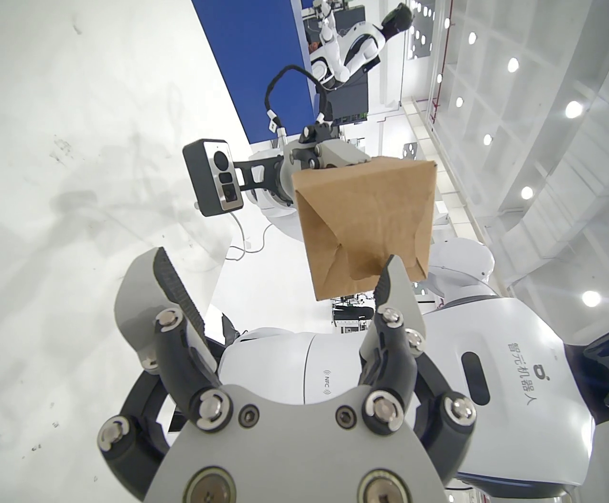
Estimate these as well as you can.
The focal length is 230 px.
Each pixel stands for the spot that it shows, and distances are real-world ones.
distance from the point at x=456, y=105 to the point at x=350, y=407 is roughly 25 feet
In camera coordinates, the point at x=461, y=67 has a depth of 17 feet.
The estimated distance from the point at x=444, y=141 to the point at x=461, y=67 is 6 feet.
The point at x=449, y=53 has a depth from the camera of 18 feet.
